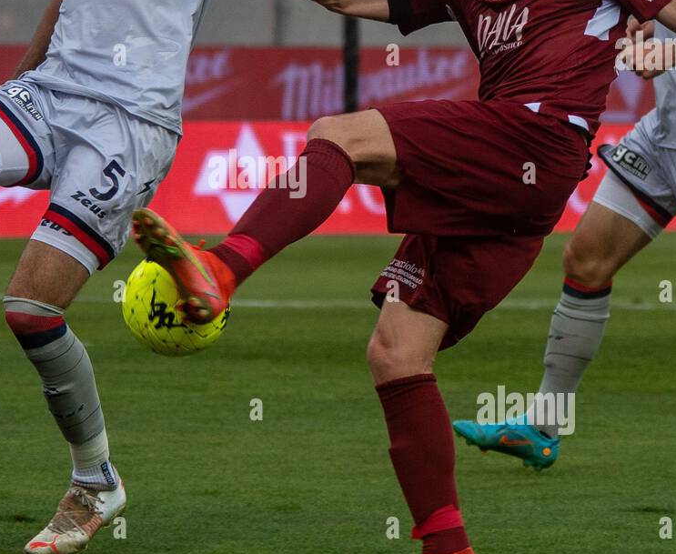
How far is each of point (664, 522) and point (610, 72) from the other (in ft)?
5.23

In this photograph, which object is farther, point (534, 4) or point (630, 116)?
point (630, 116)

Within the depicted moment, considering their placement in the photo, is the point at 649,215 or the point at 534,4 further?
the point at 649,215

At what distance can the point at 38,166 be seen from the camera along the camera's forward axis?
582 centimetres

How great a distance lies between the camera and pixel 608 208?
7345 millimetres

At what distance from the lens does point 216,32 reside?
1871 cm

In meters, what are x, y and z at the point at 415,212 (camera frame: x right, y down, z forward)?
(0.21, -0.17, 5.16)

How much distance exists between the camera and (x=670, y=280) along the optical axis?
48.1ft

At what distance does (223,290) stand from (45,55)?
1938 mm

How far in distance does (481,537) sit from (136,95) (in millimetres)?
1749

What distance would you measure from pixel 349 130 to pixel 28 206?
12.5 m

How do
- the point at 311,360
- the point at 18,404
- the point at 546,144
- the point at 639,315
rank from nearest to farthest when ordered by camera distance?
the point at 546,144
the point at 18,404
the point at 311,360
the point at 639,315

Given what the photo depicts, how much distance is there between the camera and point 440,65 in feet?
61.9

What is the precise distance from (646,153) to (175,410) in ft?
8.03

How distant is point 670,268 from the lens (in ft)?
51.6

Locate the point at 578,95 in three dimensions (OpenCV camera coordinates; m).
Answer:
(0.66, -0.50, 5.32)

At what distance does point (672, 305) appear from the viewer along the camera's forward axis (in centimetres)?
1308

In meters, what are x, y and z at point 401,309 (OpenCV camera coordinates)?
(0.17, 0.09, 5.32)

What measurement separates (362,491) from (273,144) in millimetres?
11046

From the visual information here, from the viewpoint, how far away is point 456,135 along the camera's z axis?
5.09 meters

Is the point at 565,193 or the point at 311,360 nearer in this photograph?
the point at 565,193

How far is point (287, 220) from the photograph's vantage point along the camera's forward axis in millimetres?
4848

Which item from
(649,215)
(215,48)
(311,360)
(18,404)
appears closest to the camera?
(649,215)
